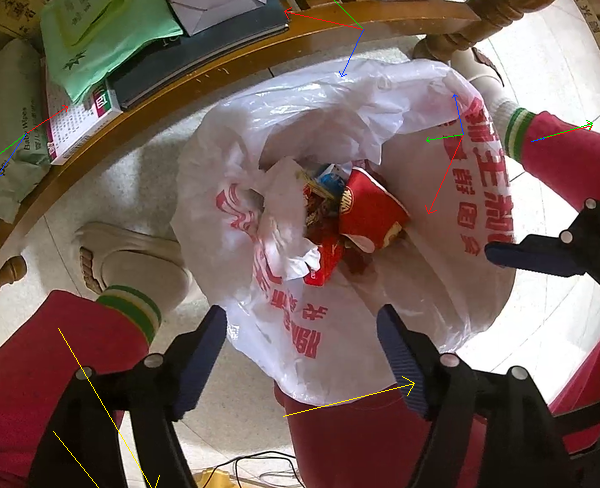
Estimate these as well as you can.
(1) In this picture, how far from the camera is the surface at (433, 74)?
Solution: I'd say 5.0 inches.
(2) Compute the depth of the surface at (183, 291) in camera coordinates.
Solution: Approximately 13.1 inches.
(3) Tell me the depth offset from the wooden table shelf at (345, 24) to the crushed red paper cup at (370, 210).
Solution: I'd say 4.8 inches.
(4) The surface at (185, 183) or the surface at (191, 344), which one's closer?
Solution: The surface at (191, 344) is the nearer one.
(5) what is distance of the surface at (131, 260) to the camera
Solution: Approximately 11.4 inches.
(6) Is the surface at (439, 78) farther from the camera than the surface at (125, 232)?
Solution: no
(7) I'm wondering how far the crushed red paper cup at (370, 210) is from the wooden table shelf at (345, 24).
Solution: About 7.7 inches apart.
